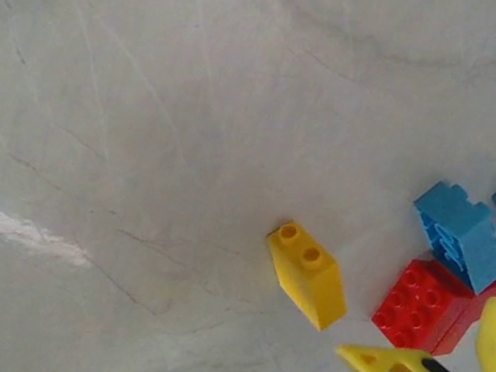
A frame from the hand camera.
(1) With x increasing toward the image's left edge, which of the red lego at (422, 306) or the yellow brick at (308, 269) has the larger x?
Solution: the yellow brick
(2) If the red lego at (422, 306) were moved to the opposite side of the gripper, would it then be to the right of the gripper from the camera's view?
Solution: no
